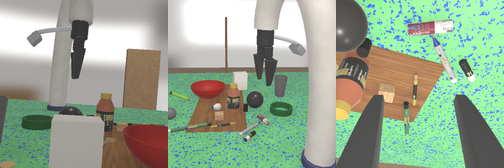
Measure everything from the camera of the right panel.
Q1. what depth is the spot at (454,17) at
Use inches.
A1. 10.1 in.

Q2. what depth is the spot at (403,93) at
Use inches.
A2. 14.6 in.

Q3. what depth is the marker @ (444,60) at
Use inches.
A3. 11.7 in.

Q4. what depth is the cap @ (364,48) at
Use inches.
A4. 10.0 in.

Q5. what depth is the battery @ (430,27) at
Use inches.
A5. 9.7 in.

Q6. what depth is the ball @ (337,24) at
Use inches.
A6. 7.4 in.

